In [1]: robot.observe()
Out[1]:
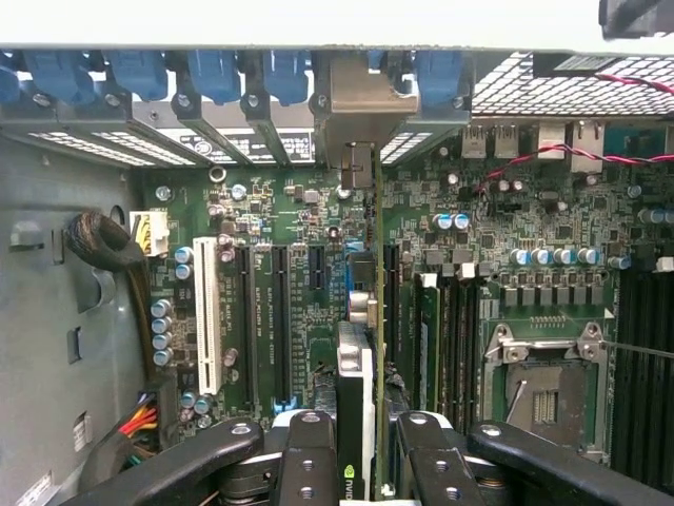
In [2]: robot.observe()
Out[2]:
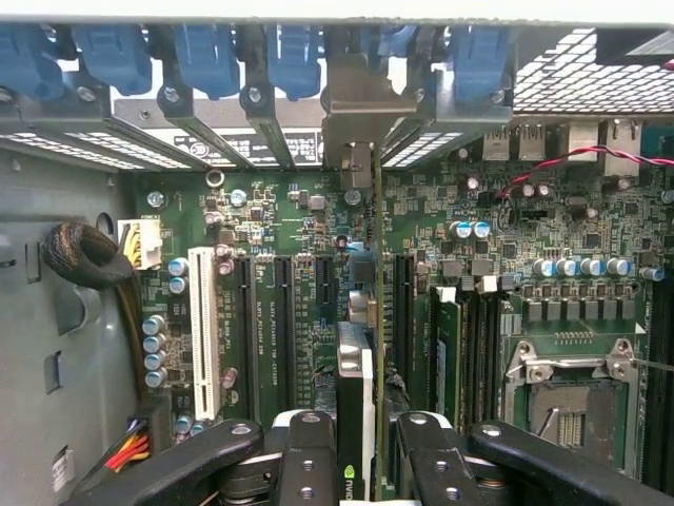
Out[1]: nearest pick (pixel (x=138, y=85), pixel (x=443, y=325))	pixel (x=138, y=85)
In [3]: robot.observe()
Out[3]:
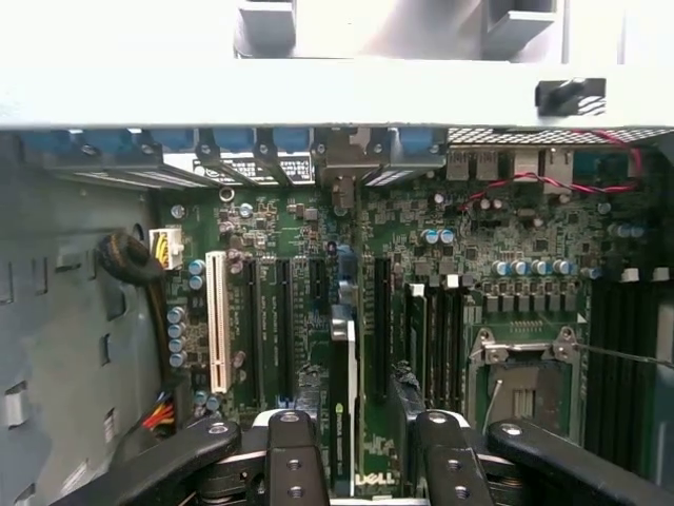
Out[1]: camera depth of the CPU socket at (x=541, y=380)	24.6 cm
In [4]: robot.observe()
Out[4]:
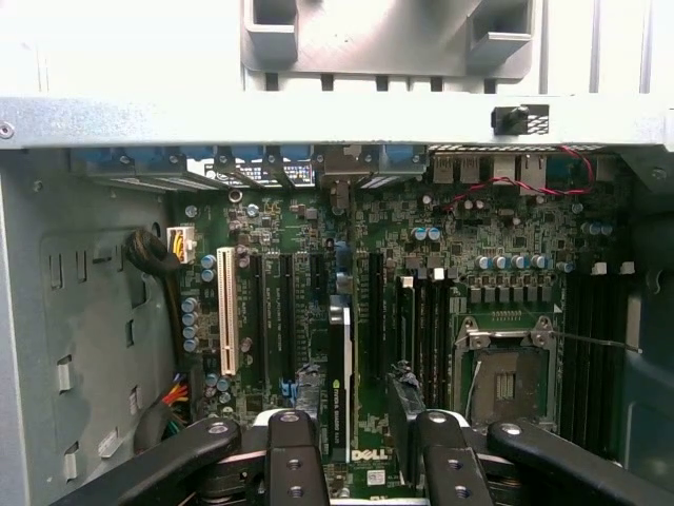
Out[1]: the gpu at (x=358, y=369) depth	12.7 cm
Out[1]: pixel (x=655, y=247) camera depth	24.3 cm
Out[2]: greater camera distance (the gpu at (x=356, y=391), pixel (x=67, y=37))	the gpu at (x=356, y=391)
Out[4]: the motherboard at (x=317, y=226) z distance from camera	28.7 cm
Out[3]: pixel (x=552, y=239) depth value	26.6 cm
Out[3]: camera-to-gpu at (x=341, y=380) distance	19.6 cm
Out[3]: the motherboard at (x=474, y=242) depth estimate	26.4 cm
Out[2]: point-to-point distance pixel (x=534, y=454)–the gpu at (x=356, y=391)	5.0 cm
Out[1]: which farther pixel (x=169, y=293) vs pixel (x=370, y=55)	pixel (x=169, y=293)
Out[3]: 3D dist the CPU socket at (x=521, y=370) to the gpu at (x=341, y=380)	14.2 cm
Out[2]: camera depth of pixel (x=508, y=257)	21.9 cm
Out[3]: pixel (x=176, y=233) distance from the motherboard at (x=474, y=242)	18.4 cm
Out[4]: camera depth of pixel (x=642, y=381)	29.2 cm
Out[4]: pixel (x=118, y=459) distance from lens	21.0 cm
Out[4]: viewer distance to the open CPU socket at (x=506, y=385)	30.2 cm
